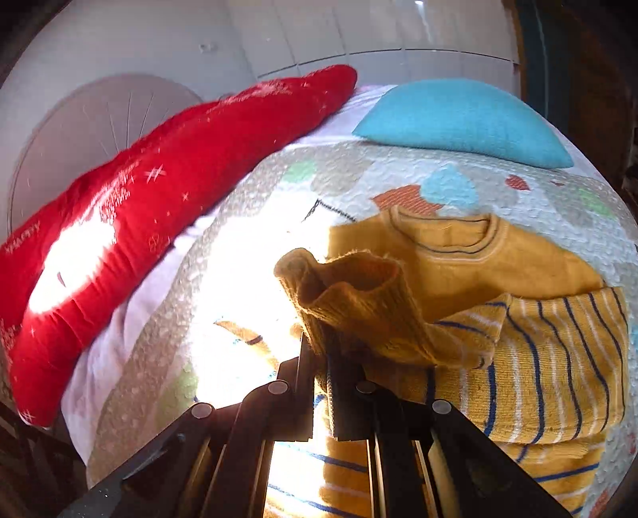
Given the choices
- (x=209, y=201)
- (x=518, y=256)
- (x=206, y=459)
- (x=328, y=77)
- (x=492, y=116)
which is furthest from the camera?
(x=328, y=77)

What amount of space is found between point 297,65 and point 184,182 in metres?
1.853

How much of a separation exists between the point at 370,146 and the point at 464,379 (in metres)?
0.423

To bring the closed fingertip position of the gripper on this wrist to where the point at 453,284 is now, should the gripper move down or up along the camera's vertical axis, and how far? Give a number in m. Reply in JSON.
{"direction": "up", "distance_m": 0.027}

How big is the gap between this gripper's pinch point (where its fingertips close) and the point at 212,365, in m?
0.156

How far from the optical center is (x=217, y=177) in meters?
0.418

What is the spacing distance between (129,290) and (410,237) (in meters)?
0.448

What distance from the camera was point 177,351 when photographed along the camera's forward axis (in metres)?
0.246

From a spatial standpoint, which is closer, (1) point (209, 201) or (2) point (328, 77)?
(1) point (209, 201)

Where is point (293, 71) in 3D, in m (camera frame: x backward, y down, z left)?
(-1.484, -1.661, 0.174)

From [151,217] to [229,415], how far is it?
0.391 meters

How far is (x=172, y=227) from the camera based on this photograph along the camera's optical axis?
1.243 ft

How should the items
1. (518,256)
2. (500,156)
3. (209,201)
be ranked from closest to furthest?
(518,256) → (500,156) → (209,201)

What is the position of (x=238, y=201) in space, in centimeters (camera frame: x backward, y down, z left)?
(-41.6, -13.3, 13.8)

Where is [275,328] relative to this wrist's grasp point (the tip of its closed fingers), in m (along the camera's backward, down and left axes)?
(-0.111, 0.017, 0.040)

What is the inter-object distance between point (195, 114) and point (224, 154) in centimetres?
52.3

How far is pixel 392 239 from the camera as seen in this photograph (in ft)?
0.858

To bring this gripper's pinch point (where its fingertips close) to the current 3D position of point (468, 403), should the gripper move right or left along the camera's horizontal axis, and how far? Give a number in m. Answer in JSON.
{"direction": "right", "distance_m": 0.110}

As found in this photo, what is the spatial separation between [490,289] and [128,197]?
1.695ft

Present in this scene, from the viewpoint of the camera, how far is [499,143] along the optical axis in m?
0.285

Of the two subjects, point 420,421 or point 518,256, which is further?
point 518,256

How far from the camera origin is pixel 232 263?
0.314m

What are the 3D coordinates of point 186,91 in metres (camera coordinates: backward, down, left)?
(-1.075, -1.170, 0.818)

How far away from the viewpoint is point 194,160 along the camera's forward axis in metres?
0.377

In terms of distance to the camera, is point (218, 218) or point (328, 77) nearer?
point (218, 218)

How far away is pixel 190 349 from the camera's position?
0.244 m

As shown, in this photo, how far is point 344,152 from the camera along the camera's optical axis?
16.72 inches
